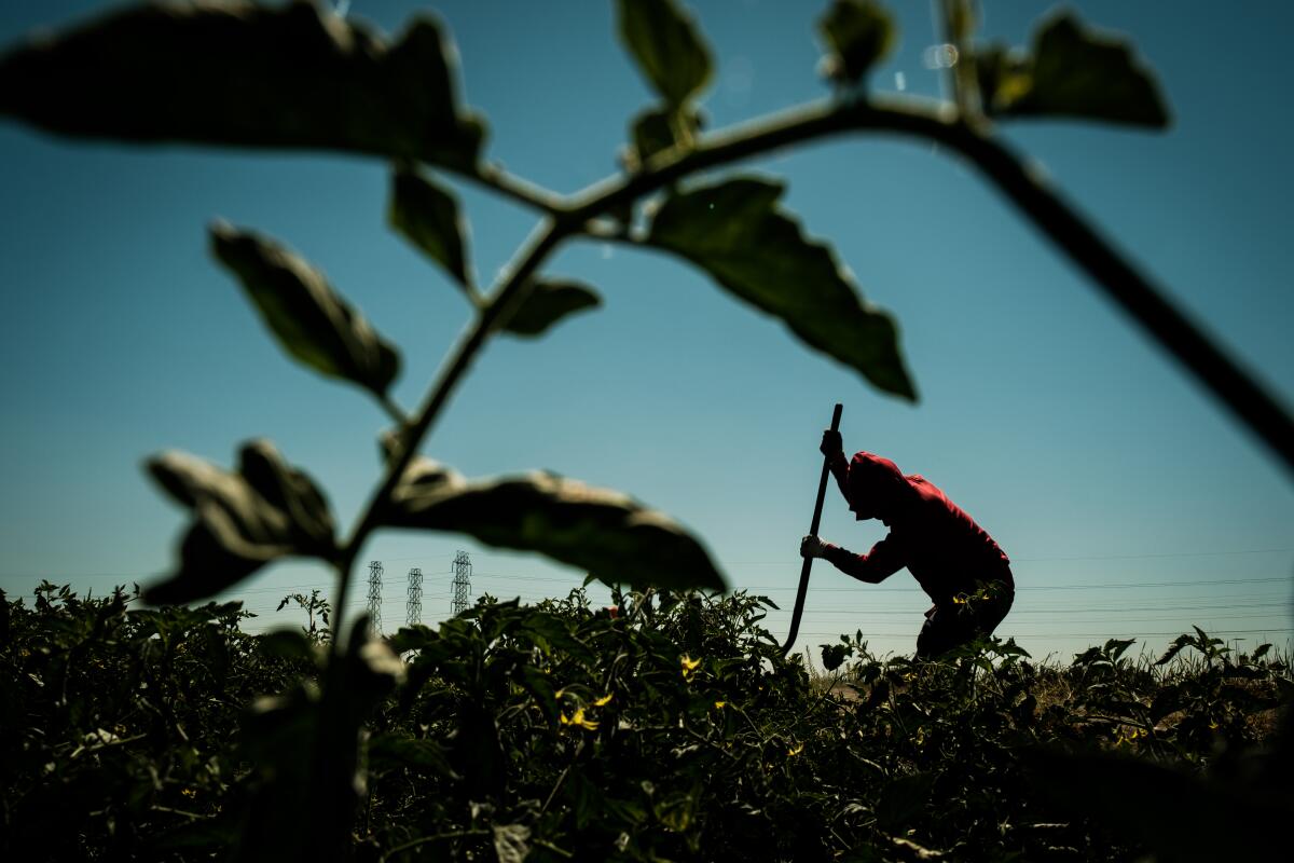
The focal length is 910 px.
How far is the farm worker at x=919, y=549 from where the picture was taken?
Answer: It's 12.7 feet away.
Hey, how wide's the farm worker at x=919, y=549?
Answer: 1.6 feet
